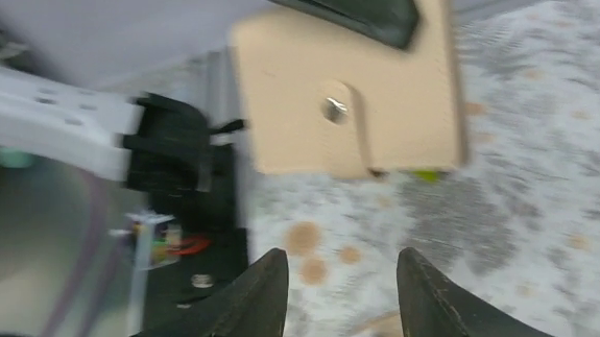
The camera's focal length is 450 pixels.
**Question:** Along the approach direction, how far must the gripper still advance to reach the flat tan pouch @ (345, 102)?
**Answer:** around 2.7 in

